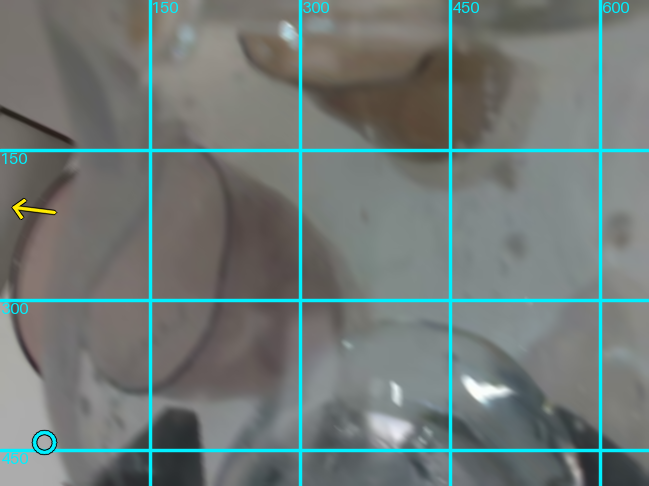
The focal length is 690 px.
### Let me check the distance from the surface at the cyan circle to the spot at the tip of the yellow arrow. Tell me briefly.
Just about 11.3 centimetres.

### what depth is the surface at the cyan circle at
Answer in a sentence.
Its depth is about 28.7 centimetres.

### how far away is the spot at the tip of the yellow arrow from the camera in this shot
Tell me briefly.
Estimated at 33.2 centimetres.

